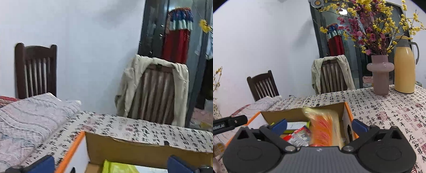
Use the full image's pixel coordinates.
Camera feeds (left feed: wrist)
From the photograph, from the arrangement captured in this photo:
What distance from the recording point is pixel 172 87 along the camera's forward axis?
130.1cm

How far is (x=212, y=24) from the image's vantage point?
2.15 meters

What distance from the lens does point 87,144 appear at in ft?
1.07

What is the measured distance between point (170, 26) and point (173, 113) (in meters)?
0.73

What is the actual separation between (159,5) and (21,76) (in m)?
1.66

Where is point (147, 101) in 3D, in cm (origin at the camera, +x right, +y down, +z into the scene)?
(32.0, 11.7, 135.1)

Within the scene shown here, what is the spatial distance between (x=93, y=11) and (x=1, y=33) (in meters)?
1.28

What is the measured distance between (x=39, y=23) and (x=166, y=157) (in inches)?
37.98

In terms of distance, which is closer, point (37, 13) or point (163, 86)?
point (37, 13)

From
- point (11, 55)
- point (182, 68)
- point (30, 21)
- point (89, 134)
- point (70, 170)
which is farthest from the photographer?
point (182, 68)

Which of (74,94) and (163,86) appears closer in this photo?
(163,86)

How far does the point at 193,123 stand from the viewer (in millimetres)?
2719

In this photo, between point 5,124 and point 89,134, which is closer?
point 89,134

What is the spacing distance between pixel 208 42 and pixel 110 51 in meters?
1.44

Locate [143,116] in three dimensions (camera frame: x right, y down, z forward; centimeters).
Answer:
(29.6, 23.6, 137.3)

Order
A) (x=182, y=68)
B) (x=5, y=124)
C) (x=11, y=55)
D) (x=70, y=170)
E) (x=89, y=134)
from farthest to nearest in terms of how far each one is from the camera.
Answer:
1. (x=182, y=68)
2. (x=11, y=55)
3. (x=5, y=124)
4. (x=89, y=134)
5. (x=70, y=170)

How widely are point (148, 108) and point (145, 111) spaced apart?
0.03m

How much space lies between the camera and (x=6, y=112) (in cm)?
44.8

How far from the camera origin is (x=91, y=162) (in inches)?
13.05

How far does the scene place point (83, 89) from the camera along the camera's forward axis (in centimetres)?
188.1

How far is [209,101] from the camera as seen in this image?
3224mm

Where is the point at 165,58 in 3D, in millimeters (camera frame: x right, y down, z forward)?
(490, -246, 1424)

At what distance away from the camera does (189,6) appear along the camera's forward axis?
6.133 ft
